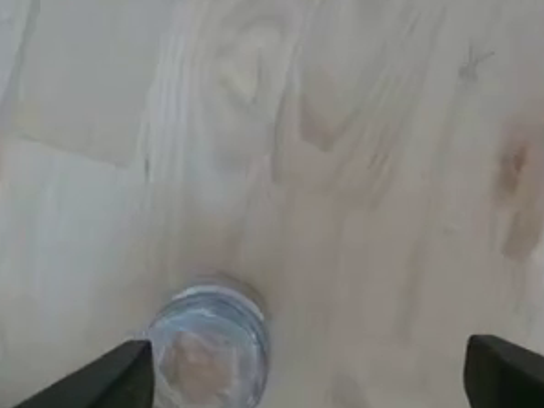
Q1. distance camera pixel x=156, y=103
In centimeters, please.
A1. Roughly 20.9cm from the viewpoint.

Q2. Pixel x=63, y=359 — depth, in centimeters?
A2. It's roughly 21.3cm from the lens.

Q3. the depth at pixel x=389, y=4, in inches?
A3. About 8.1in.

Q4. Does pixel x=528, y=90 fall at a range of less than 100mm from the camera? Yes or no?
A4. No

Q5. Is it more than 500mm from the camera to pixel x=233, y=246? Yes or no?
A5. No

